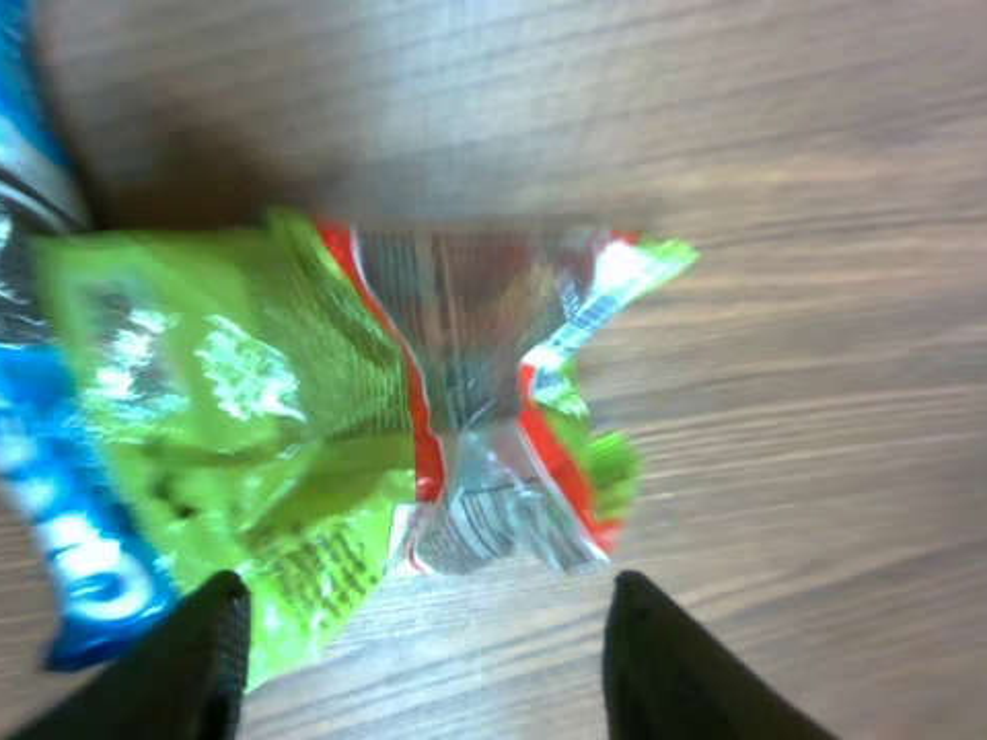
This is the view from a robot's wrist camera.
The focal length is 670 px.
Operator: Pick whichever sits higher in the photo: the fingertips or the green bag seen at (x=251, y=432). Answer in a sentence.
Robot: The green bag seen at (x=251, y=432) is higher in the photo.
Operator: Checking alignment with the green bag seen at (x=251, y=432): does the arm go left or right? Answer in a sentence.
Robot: The side of the gripper that the green bag seen at (x=251, y=432) is on is the left.
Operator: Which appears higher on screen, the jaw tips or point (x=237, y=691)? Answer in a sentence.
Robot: The jaw tips are higher in the 2D image.
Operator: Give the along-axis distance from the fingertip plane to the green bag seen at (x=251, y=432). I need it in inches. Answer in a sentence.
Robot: The gripper's remaining advance to be level with the green bag seen at (x=251, y=432) is 3.4in.
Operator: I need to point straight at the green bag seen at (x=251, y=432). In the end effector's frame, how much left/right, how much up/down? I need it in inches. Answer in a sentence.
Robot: Aligning the claw with the green bag seen at (x=251, y=432) in the tool frame takes 1.7in left and 0.9in down.
